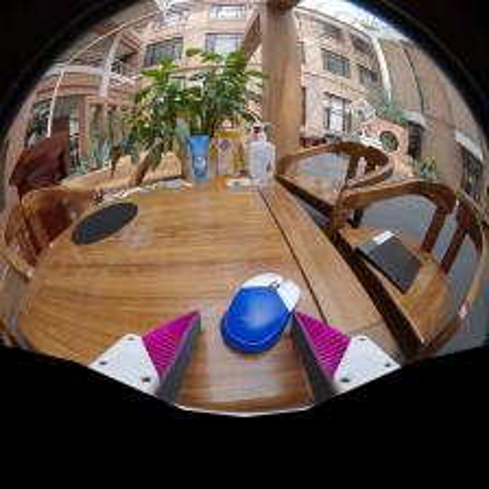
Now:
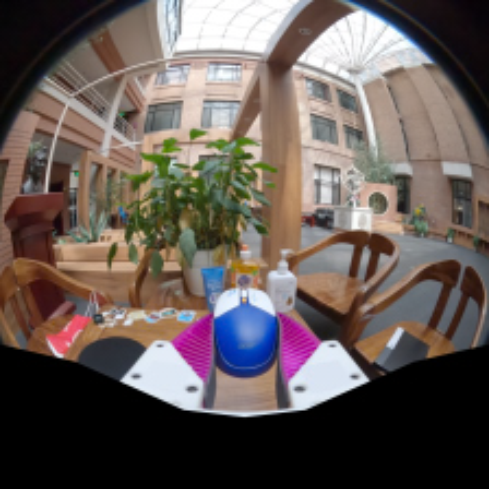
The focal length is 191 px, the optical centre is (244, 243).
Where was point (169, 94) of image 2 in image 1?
[168, 34]
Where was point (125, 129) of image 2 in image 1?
[123, 70]
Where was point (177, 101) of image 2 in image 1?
[177, 37]
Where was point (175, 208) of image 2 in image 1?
[173, 109]
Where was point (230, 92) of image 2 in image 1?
[234, 26]
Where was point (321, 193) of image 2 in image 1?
[331, 120]
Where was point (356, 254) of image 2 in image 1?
[352, 164]
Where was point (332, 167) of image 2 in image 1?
[344, 97]
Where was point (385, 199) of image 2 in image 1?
[396, 139]
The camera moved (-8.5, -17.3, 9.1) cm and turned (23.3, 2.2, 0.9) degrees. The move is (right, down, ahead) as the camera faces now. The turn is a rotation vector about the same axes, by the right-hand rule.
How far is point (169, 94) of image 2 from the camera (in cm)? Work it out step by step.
Same point in image 1: (168, 34)
Lens distortion: too large to triangulate
Depth ~ 535.1 cm
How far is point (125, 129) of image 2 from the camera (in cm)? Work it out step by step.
Same point in image 1: (123, 70)
Lens distortion: too large to triangulate
Depth ~ 535.1 cm
